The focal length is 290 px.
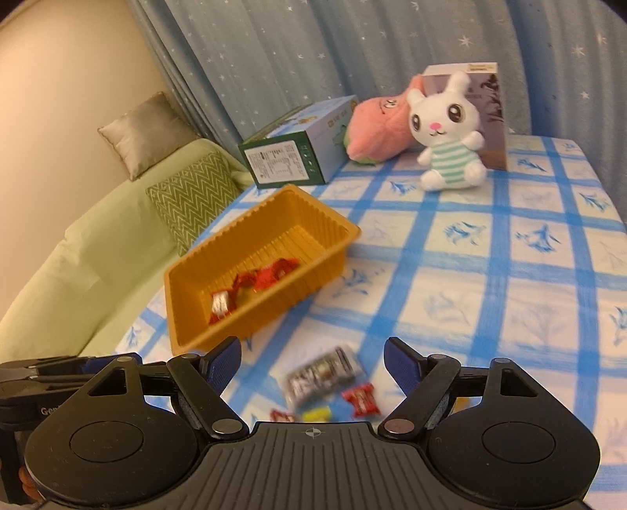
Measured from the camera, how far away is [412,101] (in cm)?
42.2

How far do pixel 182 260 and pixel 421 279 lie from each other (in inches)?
14.82

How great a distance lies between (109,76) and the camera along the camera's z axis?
1.113m

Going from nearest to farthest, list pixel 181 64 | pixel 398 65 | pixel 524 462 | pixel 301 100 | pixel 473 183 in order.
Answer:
pixel 524 462 < pixel 473 183 < pixel 398 65 < pixel 301 100 < pixel 181 64

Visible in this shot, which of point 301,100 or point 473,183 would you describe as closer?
point 473,183

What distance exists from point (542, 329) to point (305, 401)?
10.08 inches

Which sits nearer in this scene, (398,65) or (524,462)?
(524,462)

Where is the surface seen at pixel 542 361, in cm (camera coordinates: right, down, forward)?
(22.1, 8.7, 20.8)

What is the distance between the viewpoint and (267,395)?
1.007ft

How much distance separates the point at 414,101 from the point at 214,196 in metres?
1.080

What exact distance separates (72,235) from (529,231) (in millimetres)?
1614

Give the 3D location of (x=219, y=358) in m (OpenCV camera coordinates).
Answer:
(-0.035, 0.032, 0.102)

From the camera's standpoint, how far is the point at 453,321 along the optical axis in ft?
0.938

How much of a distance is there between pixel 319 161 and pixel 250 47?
29.61 inches

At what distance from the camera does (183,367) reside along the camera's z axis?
8.4cm

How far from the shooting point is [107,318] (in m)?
1.223

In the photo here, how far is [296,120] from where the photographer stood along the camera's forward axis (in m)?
0.608

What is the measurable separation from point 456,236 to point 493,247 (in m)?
0.055

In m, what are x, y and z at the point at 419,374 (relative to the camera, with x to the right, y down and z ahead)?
(0.037, 0.035, 0.092)

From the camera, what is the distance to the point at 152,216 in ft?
4.104

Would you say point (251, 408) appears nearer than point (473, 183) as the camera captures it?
Yes

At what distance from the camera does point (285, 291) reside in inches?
13.85

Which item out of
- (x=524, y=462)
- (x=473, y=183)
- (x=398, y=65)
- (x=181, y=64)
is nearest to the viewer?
(x=524, y=462)
